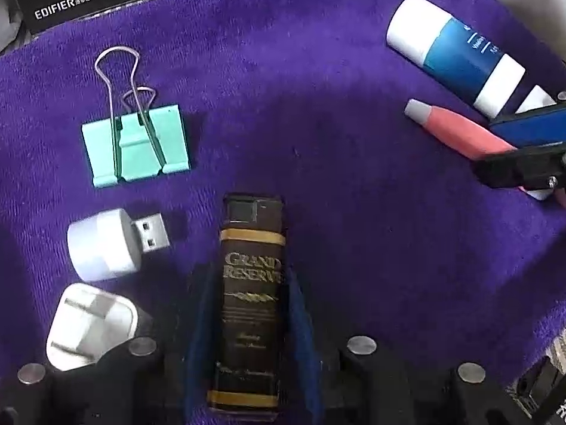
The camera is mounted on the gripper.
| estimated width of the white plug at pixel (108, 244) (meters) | 0.02 |
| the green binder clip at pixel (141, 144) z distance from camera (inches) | 6 |
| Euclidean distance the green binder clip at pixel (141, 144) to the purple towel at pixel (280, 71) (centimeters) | 8 |
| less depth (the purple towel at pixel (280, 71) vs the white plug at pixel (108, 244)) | white plug |
